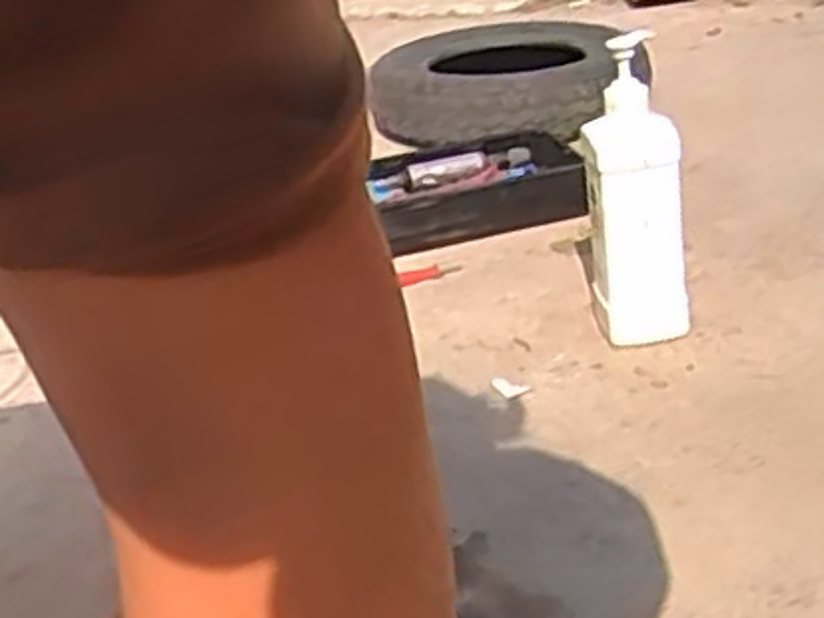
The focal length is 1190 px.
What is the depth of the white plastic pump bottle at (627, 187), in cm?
109.6
